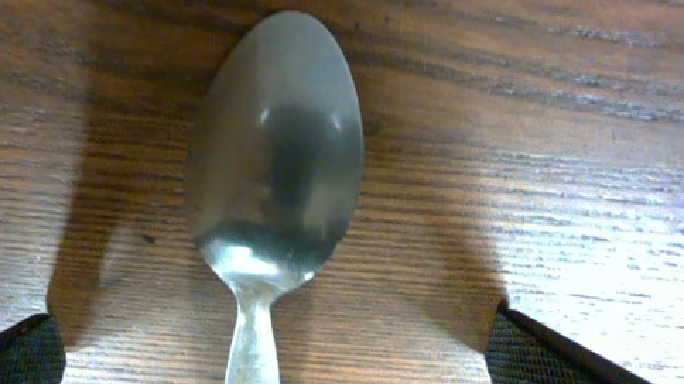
**Question:** Vertically, in the gripper's view, how far is the spoon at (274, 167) from the jaws' center line in centimetres? No need to be exact. Count up as positive.
**Answer:** 4

